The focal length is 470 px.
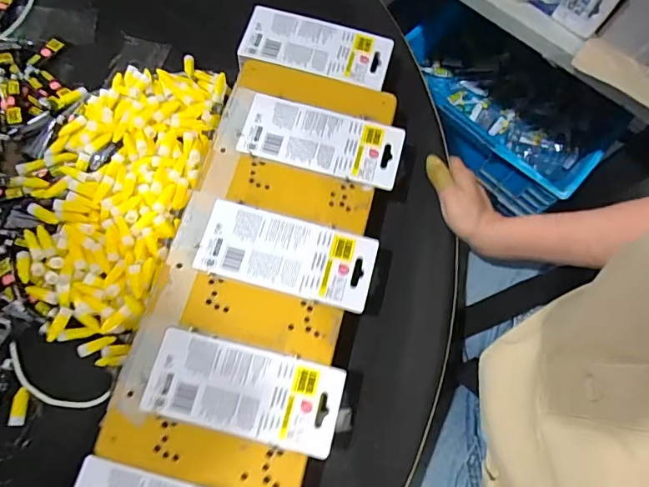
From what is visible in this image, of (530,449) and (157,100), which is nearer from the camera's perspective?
(530,449)

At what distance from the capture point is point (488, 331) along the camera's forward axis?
20.48 inches

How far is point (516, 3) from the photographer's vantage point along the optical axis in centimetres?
58.2

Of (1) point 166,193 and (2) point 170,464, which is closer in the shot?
(2) point 170,464

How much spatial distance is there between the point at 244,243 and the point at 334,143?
13.7 centimetres

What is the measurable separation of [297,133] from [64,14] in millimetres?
332

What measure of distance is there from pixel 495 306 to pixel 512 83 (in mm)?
546

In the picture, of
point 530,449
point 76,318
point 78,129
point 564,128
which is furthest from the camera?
point 564,128

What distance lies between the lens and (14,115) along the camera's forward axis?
0.488m

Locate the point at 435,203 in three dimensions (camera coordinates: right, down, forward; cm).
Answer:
(11.9, -4.3, 50.6)

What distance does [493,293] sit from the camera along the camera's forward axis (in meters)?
0.524

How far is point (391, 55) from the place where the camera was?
525mm

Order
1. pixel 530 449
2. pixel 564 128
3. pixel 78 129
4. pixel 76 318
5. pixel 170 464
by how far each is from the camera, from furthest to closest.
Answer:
pixel 564 128, pixel 78 129, pixel 76 318, pixel 170 464, pixel 530 449

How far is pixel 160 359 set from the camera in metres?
0.401

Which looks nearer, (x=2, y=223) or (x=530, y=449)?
(x=530, y=449)

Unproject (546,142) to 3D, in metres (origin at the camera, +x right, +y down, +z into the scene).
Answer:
(0.409, -0.186, 0.865)

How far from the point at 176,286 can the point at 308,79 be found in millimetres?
256

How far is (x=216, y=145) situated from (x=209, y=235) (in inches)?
3.74

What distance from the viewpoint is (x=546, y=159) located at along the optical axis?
0.857 metres

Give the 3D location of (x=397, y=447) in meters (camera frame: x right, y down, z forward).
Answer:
(0.068, 0.190, 0.437)

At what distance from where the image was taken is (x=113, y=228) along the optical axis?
0.458 meters

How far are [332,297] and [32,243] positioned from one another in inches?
11.47

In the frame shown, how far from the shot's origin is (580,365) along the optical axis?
0.803 feet
